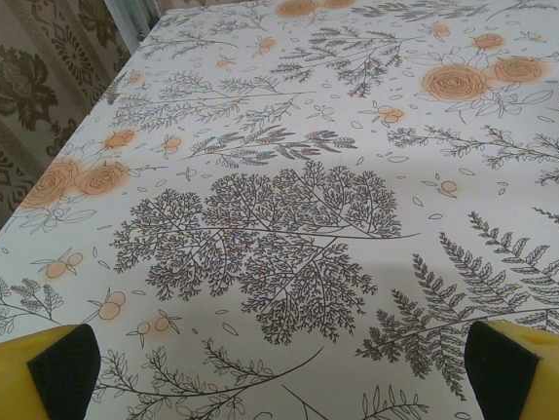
Seen from the camera, the point at <50, 25> lies at a depth of 0.337 meters.
Out of the point at <551, 221> and the table cover at <279, 124>, the one further from the camera is the table cover at <279, 124>.
The distance between the camera and the point at <456, 124> comes out to 0.226 meters.
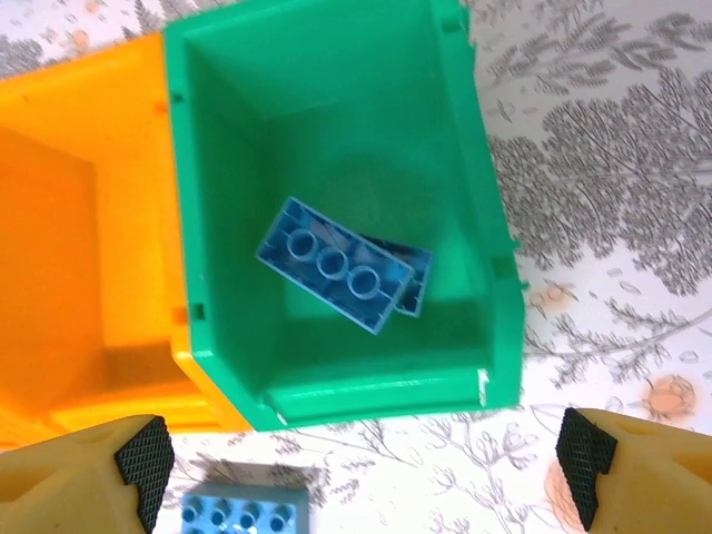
Seen from the camera, the blue brick at <333, 265> lies at a depth of 0.188 meters.
Out of the green bin at <333, 101> and the point at <451, 407>, the one further from the camera is the green bin at <333, 101>.
The distance between the camera and the point at <114, 330> comes out to 0.261 meters.
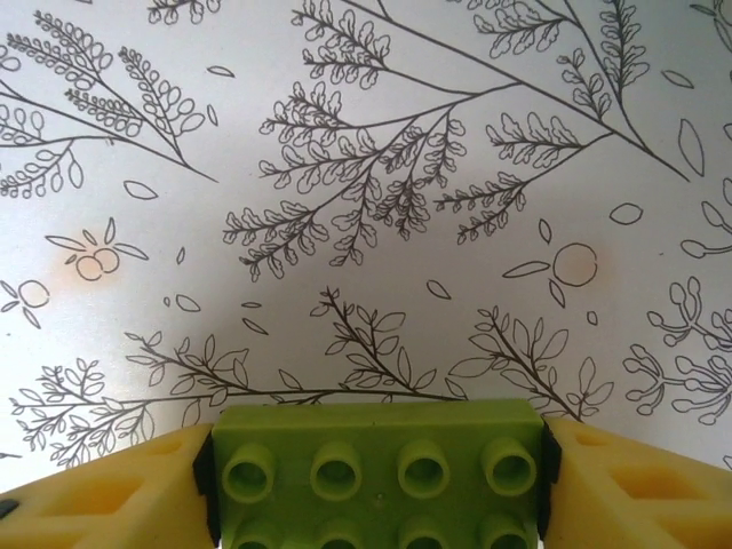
Seen from the camera, the point at <347, 280> lies at a depth of 0.089 meters.
The distance between the camera and the lime green brick at <378, 429> comes out to 0.083 meters.
